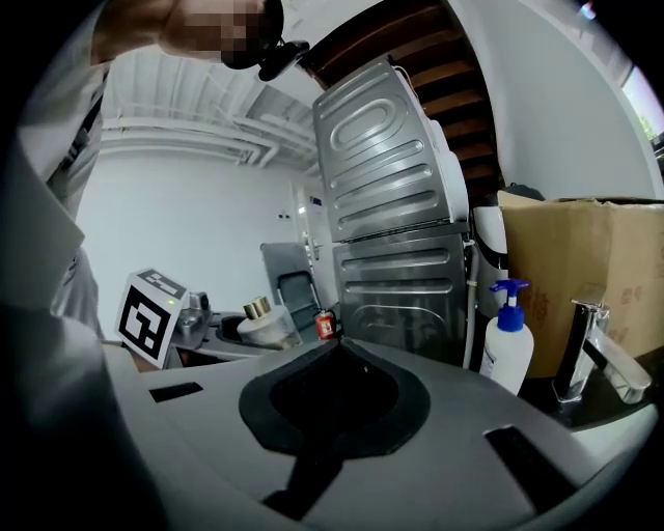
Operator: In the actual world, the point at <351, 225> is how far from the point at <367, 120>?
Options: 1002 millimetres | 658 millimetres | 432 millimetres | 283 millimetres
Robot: 432 millimetres
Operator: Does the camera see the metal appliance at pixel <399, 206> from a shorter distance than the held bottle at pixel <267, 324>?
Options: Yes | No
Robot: No
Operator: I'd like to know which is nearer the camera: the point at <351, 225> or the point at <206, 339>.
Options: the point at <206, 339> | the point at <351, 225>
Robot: the point at <206, 339>
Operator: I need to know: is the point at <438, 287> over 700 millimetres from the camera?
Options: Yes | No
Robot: No
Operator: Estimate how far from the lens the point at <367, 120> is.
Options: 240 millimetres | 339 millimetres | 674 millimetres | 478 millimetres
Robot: 478 millimetres
